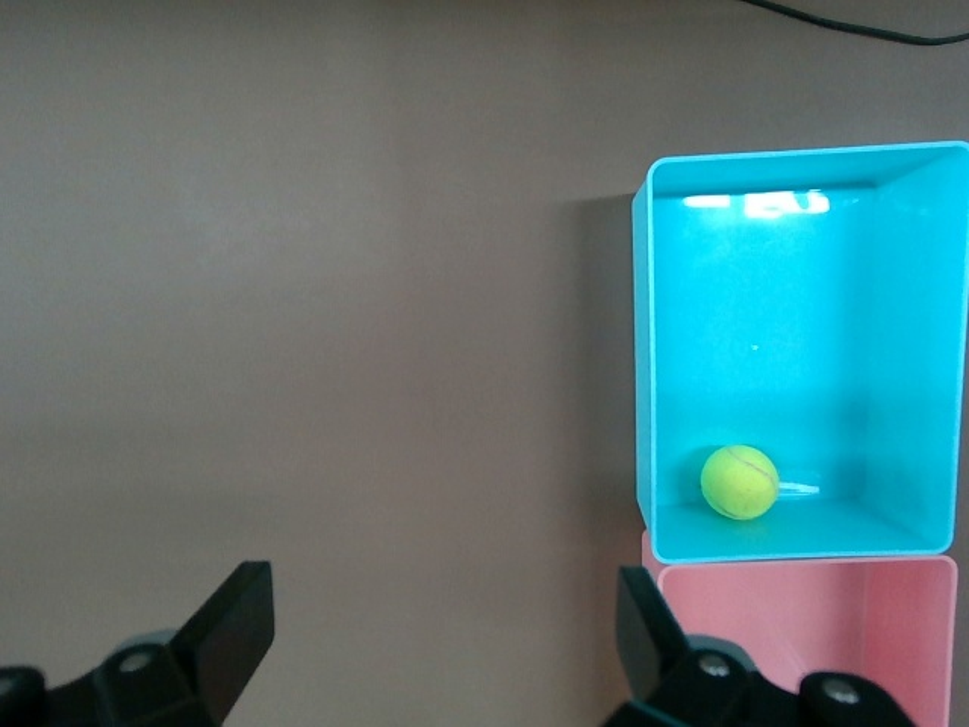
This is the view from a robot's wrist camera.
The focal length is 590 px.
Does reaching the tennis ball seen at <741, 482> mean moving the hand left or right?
right
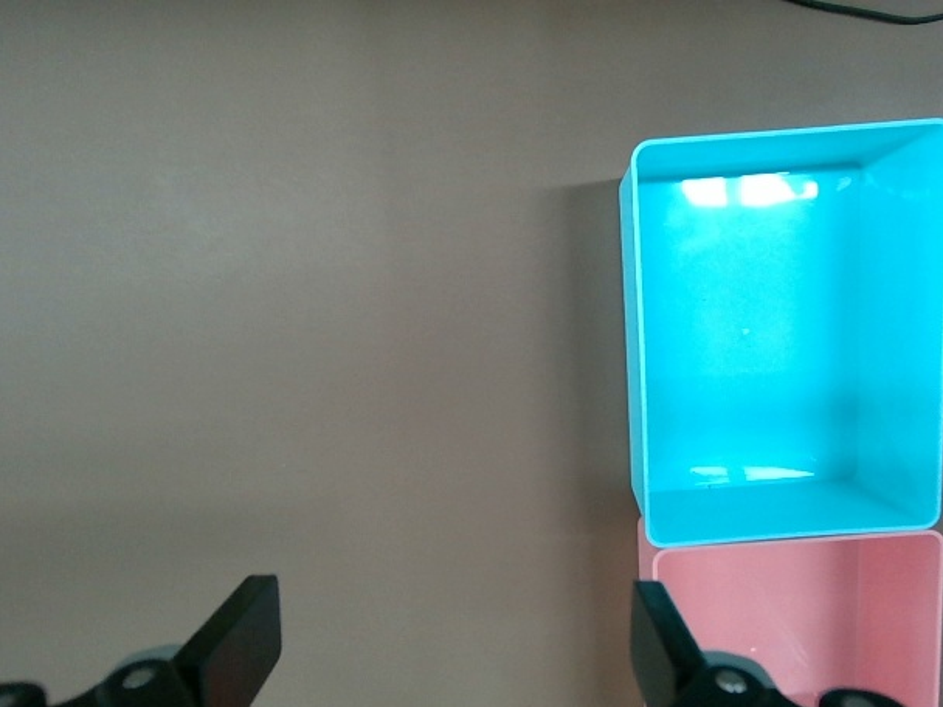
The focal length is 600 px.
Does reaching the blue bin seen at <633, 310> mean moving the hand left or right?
right
